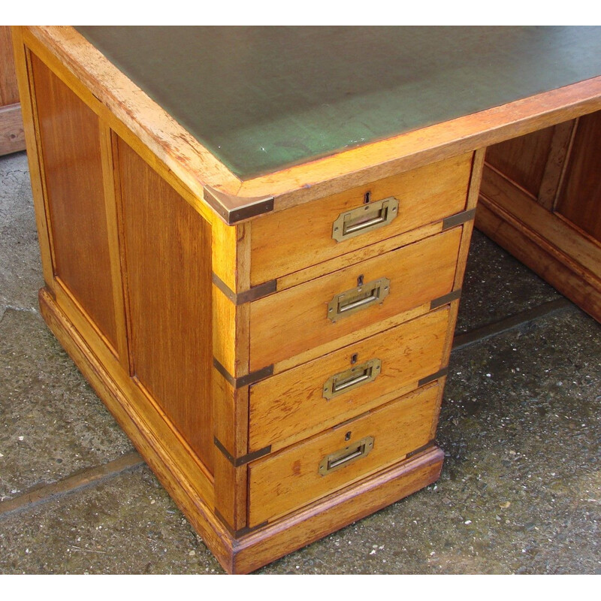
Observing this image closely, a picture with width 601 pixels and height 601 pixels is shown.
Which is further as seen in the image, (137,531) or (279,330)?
(137,531)

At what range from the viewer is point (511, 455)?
2.27 meters

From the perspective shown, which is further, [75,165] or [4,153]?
[4,153]

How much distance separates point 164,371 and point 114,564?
1.40 feet

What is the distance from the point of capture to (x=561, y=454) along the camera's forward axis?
2.28 metres

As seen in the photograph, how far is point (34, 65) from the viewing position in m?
2.03

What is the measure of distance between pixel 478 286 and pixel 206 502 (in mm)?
1202

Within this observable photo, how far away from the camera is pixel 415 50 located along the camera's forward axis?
188 centimetres

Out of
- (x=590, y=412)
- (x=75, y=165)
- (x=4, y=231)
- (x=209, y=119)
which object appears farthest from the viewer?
(x=4, y=231)

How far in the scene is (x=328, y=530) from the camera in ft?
6.68

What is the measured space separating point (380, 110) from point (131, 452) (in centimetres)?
107

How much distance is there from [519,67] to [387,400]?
2.39 ft

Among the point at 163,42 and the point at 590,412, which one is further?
the point at 590,412

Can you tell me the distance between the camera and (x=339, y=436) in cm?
191

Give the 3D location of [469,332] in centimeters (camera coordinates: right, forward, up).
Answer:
(48, 263, -9)

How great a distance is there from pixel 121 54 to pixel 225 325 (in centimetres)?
60

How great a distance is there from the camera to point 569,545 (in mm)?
2057

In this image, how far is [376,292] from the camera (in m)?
1.74

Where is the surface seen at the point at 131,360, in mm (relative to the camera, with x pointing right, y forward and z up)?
(-390, 2123, -140)

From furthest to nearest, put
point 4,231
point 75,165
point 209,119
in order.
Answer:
point 4,231 → point 75,165 → point 209,119

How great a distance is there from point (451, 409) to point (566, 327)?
518mm

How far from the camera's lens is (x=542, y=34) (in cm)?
197

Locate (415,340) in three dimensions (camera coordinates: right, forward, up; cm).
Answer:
(24, 189, -8)
